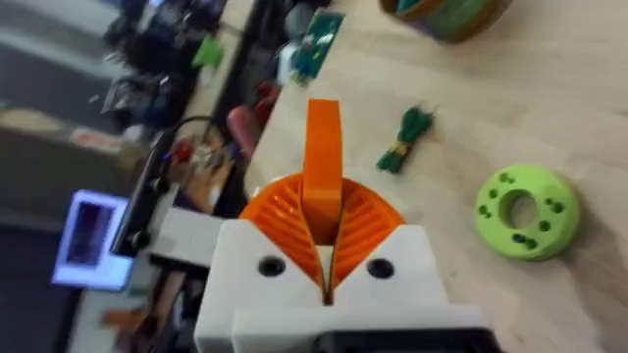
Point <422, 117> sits 0.473m from the camera.
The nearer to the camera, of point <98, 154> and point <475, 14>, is point <475, 14>.
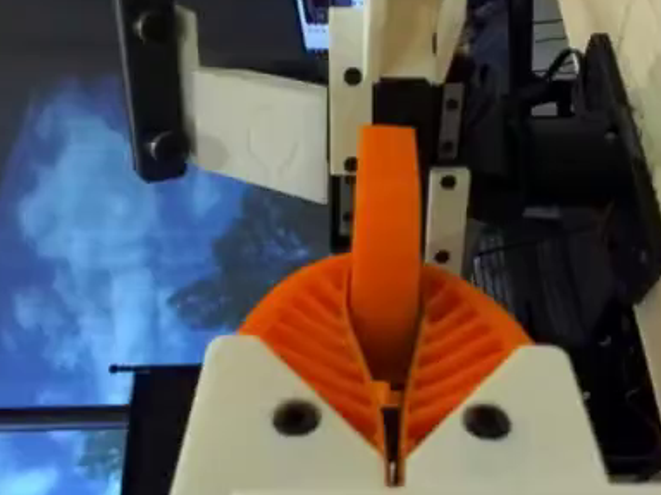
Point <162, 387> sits 1.786m from the camera.
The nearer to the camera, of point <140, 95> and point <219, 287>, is point <140, 95>.
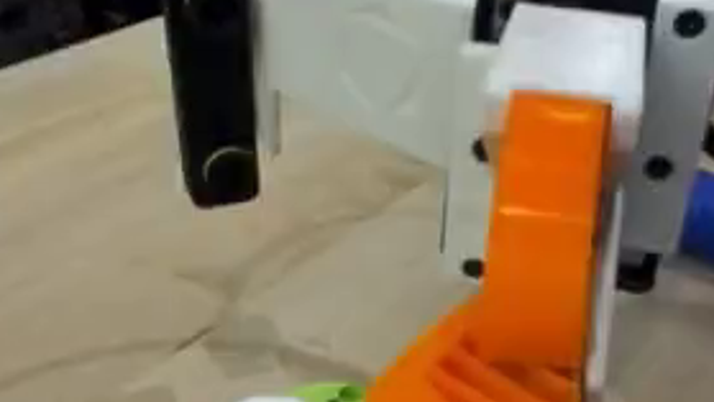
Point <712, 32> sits 0.215m from the camera.
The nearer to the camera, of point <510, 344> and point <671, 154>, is point <510, 344>.
